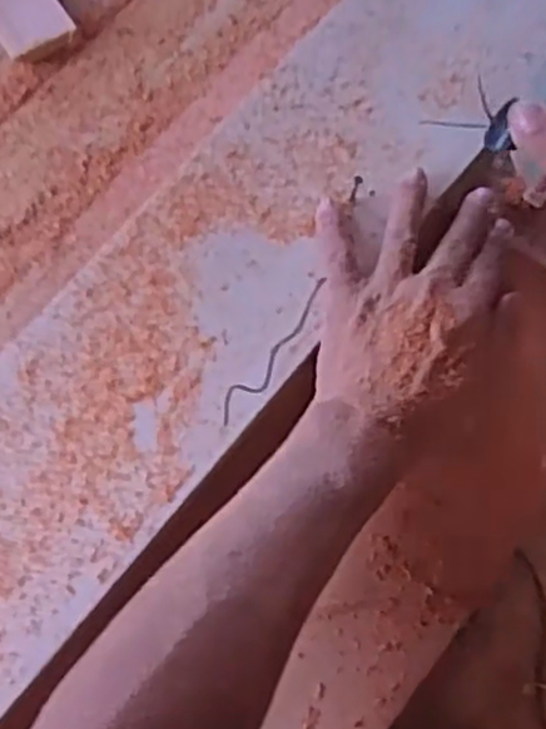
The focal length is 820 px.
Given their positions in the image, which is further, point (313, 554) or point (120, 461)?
point (120, 461)

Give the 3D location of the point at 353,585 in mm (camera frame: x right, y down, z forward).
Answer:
(42, 116, 435)

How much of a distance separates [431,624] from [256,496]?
4.99 inches

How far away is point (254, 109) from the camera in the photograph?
51.9 centimetres

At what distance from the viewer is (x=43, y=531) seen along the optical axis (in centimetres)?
42.0

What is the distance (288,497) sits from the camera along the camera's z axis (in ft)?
1.227

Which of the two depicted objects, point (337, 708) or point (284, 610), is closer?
point (284, 610)

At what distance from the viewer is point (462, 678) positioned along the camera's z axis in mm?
1265

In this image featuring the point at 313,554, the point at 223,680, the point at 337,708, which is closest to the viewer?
the point at 223,680

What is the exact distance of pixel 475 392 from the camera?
1.429ft

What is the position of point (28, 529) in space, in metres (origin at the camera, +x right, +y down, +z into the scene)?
(-0.129, 0.087, 0.420)

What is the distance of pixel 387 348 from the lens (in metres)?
0.429

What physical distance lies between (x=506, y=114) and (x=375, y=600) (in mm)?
258

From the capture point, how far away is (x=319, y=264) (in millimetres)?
478

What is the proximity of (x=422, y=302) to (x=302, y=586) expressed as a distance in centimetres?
16.4

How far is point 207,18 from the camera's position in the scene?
56.8 centimetres

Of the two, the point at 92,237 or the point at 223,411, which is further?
the point at 92,237

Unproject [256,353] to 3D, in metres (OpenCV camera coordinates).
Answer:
(-0.010, -0.006, 0.459)

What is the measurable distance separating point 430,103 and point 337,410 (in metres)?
0.225

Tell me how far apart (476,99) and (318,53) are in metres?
0.104

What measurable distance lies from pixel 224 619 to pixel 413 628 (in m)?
0.139

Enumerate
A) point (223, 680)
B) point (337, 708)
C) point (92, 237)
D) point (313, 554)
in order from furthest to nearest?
point (92, 237)
point (337, 708)
point (313, 554)
point (223, 680)

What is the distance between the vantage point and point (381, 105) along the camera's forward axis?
52.1 cm
